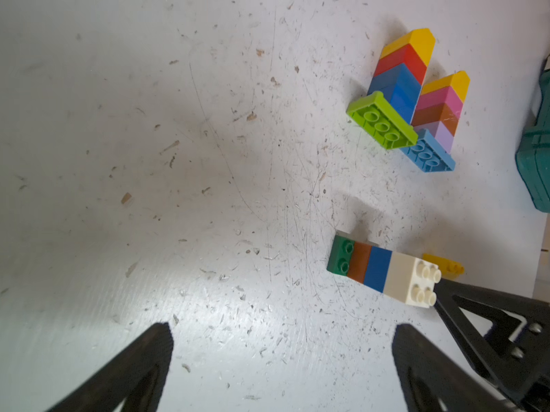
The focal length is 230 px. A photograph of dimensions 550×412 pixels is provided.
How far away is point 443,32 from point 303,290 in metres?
0.33

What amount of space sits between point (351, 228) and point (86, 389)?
0.20 m

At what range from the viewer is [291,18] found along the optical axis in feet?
0.57

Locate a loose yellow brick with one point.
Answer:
[443, 266]

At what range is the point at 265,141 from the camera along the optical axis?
0.17 meters

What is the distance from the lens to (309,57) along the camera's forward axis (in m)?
0.18

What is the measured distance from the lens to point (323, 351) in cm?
21.1

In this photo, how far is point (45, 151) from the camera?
118 mm

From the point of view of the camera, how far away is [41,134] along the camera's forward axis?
11.7 centimetres

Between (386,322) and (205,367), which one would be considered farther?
(386,322)

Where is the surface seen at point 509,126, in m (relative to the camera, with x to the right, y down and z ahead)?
(0.390, -0.124, 0.368)

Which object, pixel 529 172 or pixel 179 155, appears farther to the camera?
pixel 529 172

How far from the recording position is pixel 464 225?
319mm

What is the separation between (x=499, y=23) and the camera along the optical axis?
0.33 meters

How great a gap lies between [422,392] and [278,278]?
11.7 centimetres

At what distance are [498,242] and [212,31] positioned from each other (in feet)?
1.66

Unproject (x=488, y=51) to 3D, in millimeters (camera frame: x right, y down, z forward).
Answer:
(309, -209, 321)

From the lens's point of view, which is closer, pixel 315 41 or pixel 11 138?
pixel 11 138
